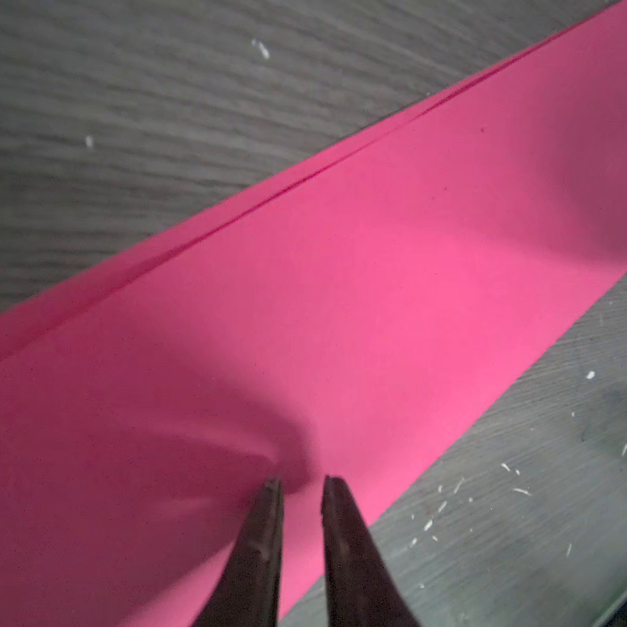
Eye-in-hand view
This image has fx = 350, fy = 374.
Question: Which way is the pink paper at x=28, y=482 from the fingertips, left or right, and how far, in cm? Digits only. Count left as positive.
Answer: +4.9

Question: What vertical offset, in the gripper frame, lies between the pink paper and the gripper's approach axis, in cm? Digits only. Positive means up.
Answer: +3.2

